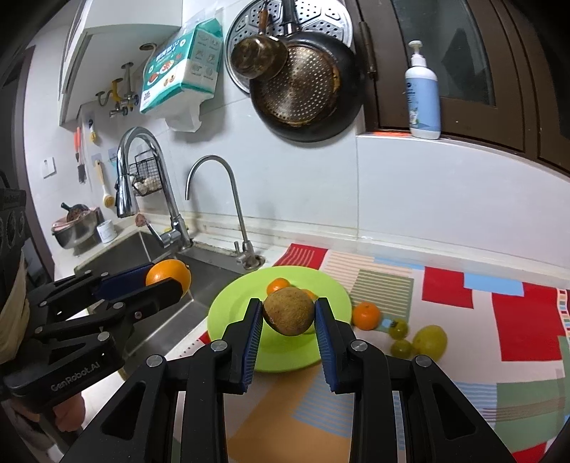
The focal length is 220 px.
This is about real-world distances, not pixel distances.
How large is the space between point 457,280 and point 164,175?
736 millimetres

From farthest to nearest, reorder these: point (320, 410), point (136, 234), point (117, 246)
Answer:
point (136, 234) > point (117, 246) > point (320, 410)

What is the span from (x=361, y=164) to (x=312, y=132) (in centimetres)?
10.7

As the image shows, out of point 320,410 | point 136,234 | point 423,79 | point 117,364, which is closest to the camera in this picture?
point 117,364

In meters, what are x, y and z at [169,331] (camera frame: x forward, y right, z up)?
(0.572, -0.367, -0.268)

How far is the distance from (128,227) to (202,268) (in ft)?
2.31

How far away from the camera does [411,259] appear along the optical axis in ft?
1.25

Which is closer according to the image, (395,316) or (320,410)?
(320,410)

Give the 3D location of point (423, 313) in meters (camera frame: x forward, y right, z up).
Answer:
(0.289, 0.215, -0.108)

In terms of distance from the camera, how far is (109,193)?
0.78 meters

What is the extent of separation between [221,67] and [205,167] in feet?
0.94

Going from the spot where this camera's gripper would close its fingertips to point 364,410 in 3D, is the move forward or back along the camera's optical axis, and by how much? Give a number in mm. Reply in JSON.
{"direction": "back", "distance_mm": 83}

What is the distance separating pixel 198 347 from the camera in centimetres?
26.9

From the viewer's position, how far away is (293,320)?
0.351ft

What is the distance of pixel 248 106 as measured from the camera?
40.9cm

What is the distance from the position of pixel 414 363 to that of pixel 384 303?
288 mm

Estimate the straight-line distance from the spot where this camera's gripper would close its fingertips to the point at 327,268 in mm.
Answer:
303

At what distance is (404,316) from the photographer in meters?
0.29

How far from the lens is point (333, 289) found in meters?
0.35

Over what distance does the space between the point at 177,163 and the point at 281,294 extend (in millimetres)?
683

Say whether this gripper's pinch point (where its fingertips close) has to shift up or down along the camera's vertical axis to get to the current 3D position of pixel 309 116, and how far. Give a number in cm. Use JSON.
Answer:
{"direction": "up", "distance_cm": 25.5}

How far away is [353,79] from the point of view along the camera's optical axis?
27.0 centimetres

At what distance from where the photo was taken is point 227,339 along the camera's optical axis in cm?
8.4

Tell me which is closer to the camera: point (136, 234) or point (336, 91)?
point (336, 91)

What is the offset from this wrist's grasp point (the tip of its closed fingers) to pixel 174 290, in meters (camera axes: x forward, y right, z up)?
(0.003, -0.078, 0.006)

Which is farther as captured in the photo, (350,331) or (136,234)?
(136,234)

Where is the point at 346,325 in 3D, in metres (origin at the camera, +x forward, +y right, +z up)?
(0.095, 0.027, -0.037)
